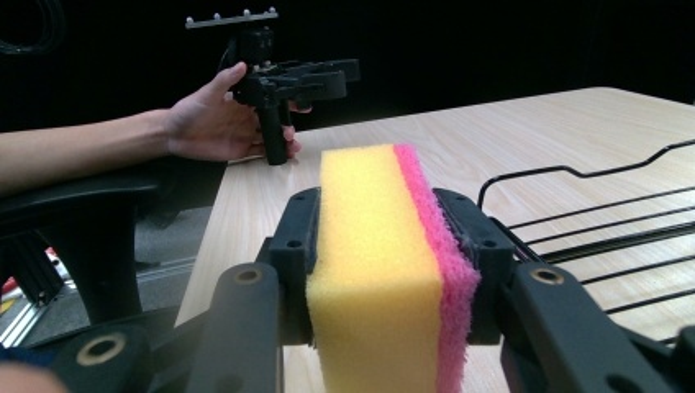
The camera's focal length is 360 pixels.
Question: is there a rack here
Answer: Yes

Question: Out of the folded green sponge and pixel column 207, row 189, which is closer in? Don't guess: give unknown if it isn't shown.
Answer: unknown

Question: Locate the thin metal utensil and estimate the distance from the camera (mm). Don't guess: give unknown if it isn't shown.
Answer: unknown

